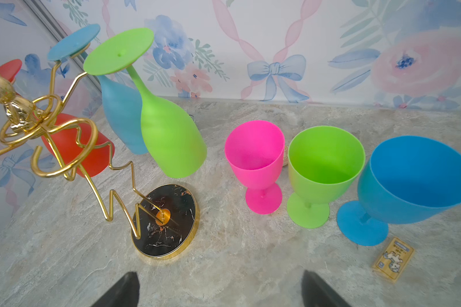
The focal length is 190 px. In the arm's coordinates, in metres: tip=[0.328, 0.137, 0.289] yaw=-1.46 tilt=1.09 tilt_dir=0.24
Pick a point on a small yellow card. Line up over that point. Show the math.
Small yellow card: pixel (391, 262)
Spot straight below the gripper: (258, 304)
Gap right in the image ≈ 0.203 m
Gap up in the image ≈ 0.044 m
Image right, in the arm's axes = (cos(yaw), sin(yaw)) = (cos(-1.46), sin(-1.46)) = (0.111, -0.994)
Image up, in the arm's axes = (-sin(yaw), cos(yaw)) = (0.994, 0.111)
Move = gap right × image right + gap up × image up = 0.203 × (0.111, -0.994) + 0.044 × (0.994, 0.111) = (0.066, -0.197) m
Goal = tip + move = (0.328, 0.137) + (0.066, -0.197) = (0.394, -0.060) m
Length of the move = √(0.066² + (-0.197)²) = 0.208 m
Lined up already (within 0.02 m)? 0.208 ≥ 0.02, so no
